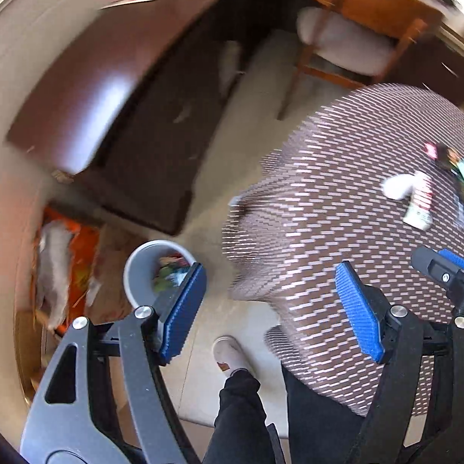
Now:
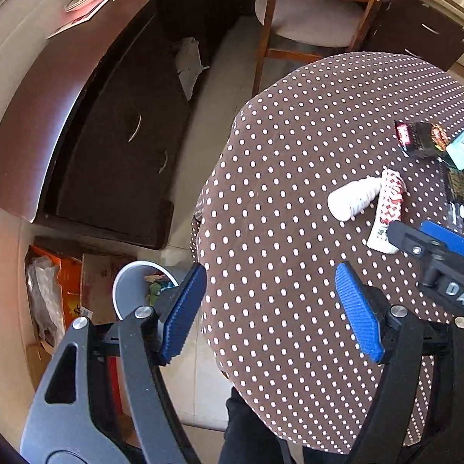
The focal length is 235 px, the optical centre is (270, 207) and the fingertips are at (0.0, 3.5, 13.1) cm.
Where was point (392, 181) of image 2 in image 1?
[424, 180]
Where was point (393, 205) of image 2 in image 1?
[425, 195]
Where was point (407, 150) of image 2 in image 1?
[432, 161]
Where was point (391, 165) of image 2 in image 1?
[422, 170]
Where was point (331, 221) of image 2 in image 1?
[382, 201]
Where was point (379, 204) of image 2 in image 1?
[413, 194]
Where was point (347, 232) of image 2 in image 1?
[391, 210]
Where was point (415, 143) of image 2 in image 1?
[438, 158]
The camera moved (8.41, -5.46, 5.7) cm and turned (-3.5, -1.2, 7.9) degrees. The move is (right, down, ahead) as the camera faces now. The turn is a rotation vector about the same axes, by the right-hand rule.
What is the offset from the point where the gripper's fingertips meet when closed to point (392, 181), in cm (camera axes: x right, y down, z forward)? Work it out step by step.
Match in image 1: (424, 180)
Lens distortion: too large to triangulate
Depth by eye ≈ 19.5 cm
Right of the camera ≈ 11.2 cm
Down from the camera ≈ -2.3 cm
From the fingertips = (right, down, depth) - fingertips = (11.2, -2.3, 19.5) - (0.0, 3.5, 13.1) = (11.2, -5.8, 6.4) cm
Between the fingers? no
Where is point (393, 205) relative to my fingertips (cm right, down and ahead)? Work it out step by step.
Match in image 1: (425, 195)
Lens distortion: too large to triangulate
Depth by eye ≈ 18.9 cm
Right of the camera ≈ 10.9 cm
Down from the camera ≈ -0.2 cm
From the fingertips = (right, down, depth) - fingertips = (10.9, -0.2, 18.9) - (0.0, 3.5, 13.1) = (10.9, -3.7, 5.8) cm
Between the fingers? no
